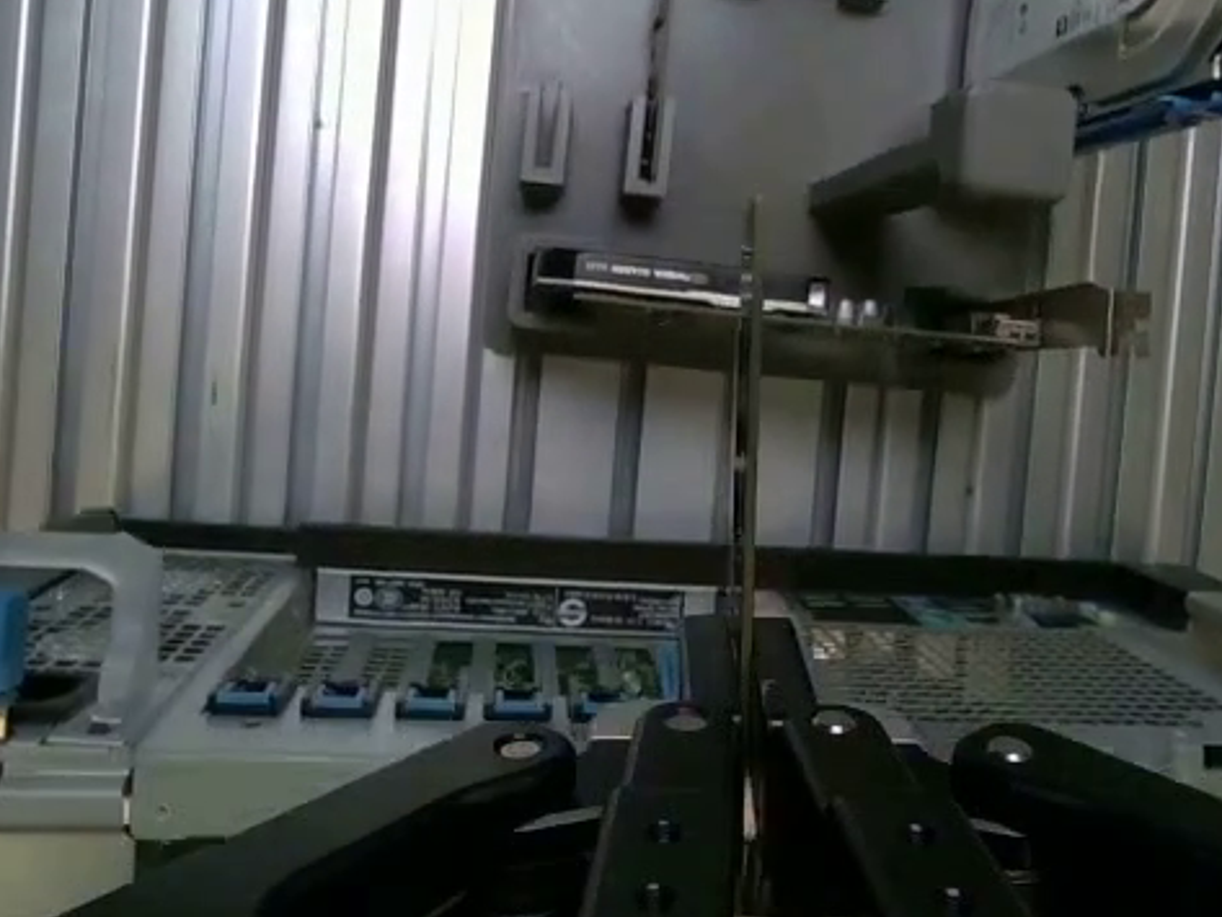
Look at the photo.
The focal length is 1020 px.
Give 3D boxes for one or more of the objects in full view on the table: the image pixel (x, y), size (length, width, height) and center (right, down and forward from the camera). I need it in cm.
gray plastic holder: [988, 140], [3.1, 2.8, 15.0], [9.0, -8.6, 31.2] cm

